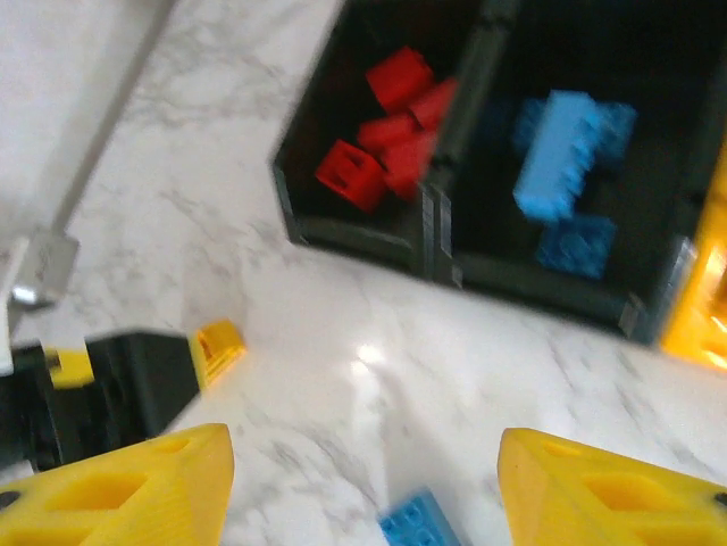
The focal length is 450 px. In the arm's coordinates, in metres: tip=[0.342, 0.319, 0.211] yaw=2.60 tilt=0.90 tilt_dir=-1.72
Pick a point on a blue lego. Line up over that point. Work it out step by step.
Blue lego: at (418, 524)
Spot straight below the gripper: (514, 452)
Gap right in the picture ≈ -0.052 m
Gap up in the picture ≈ -0.037 m
Picture right, in the arm's axes = (cos(yaw), sin(yaw)) = (cos(2.60), sin(2.60)) = (-0.857, 0.516)
Picture up, in the arm's axes = (-sin(yaw), cos(yaw)) = (-0.516, -0.857)
Move = gap right × picture right + gap up × picture up = -0.052 × (-0.857, 0.516) + (-0.037) × (-0.516, -0.857) = (0.064, 0.005) m
New position = tip + move = (0.342, 0.319) + (0.064, 0.005) = (0.406, 0.324) m
Distance to move = √(0.064² + 0.005²) = 0.064 m
Already lined up (within 0.02 m)? 0.064 ≥ 0.02, so no
